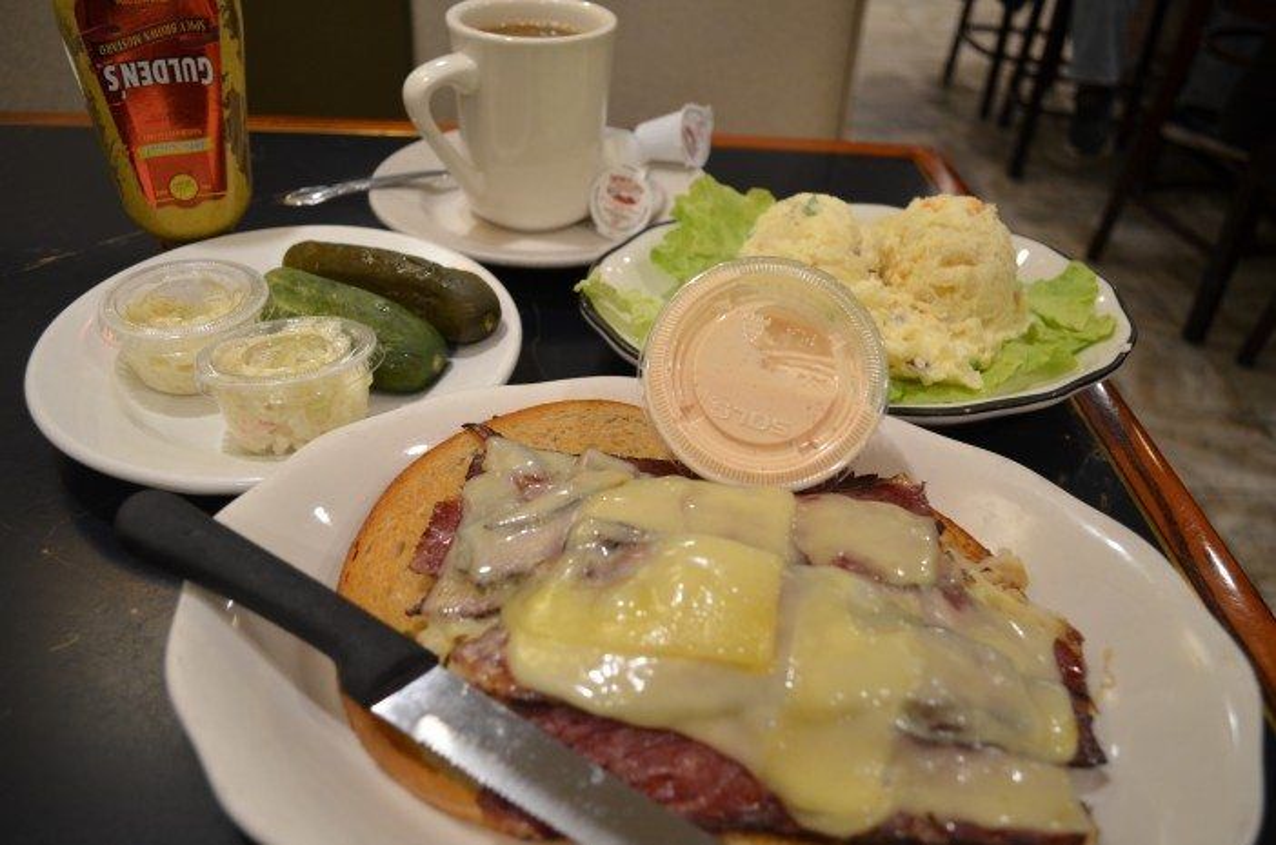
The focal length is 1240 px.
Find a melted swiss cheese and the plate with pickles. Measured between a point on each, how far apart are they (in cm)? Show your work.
Melted swiss cheese: at (793, 644), depth ≈ 29.3 cm
Plate with pickles: at (262, 349), depth ≈ 41.2 cm
Difference in the image plane ≈ 17.9 cm
Depth difference = 41.2 − 29.3 = 11.9 cm
Straight-line distance = √(difference in the image plane² + depth difference²) = √(17.9² + 11.9²) = 21.5 cm
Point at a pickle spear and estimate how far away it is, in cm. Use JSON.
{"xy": [408, 286], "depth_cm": 45.5}
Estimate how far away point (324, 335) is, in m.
0.42
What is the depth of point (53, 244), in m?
0.53
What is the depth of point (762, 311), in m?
0.39
